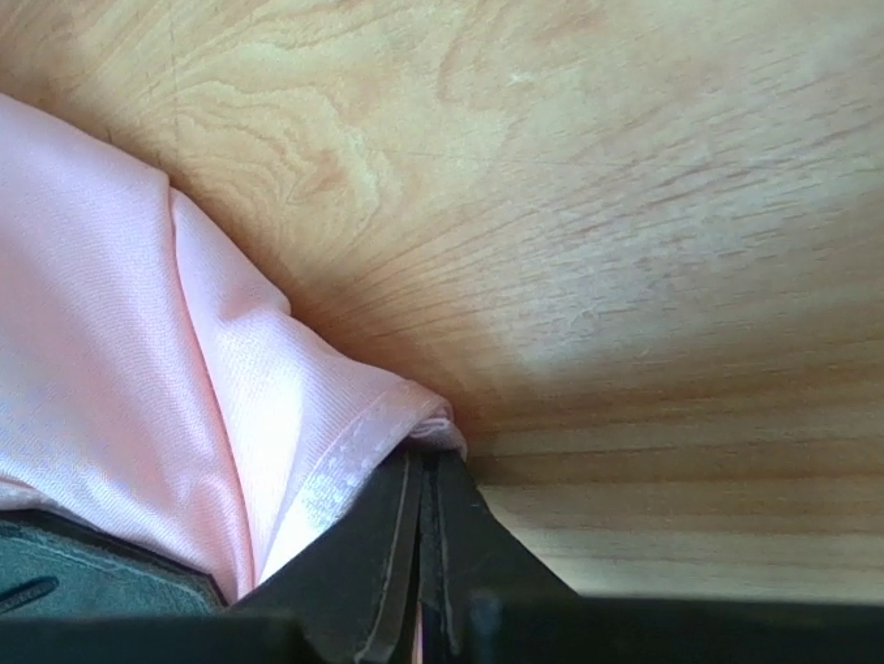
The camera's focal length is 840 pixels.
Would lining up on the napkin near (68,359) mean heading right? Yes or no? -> No
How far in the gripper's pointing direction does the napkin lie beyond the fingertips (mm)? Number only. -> 29
